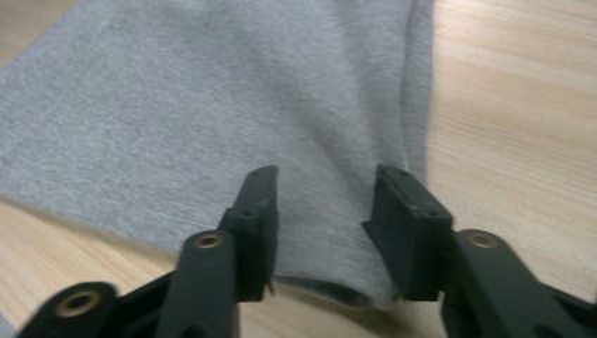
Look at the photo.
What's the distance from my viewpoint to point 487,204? 11.8 centimeters.
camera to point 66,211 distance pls 14.7 centimeters.
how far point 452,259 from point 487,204 6.5 centimeters.
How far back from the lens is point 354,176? 11.2 centimeters.
